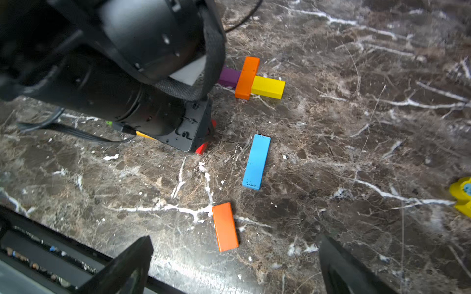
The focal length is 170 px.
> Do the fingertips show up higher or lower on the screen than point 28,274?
higher
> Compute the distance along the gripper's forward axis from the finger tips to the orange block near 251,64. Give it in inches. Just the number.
12.4
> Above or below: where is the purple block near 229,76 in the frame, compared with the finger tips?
above
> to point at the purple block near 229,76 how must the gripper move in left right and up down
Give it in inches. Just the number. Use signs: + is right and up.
(-0.4, 2.6)
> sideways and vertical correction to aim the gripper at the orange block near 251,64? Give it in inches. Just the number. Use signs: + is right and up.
(1.3, 3.3)
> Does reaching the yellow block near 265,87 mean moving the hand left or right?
right
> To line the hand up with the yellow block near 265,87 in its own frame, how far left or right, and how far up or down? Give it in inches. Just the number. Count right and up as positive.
(2.4, 1.9)
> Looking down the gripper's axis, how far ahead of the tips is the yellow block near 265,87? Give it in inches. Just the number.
10.8
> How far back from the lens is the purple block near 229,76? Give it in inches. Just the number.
13.2
